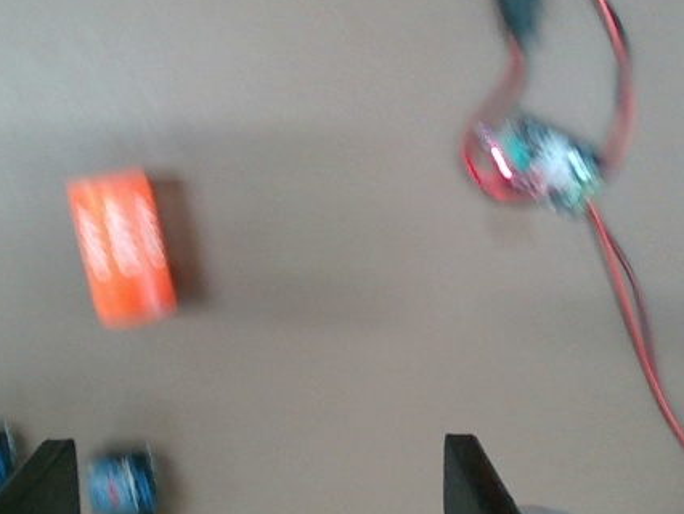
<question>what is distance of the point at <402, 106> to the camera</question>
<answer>342mm.</answer>
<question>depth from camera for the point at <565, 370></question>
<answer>363mm.</answer>
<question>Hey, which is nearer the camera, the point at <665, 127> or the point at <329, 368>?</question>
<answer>The point at <665, 127>.</answer>
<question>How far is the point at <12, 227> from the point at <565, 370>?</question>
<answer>355mm.</answer>
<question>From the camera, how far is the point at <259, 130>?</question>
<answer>358mm.</answer>
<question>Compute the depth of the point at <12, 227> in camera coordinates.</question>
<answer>396mm.</answer>
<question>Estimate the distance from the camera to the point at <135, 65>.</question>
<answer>359mm.</answer>
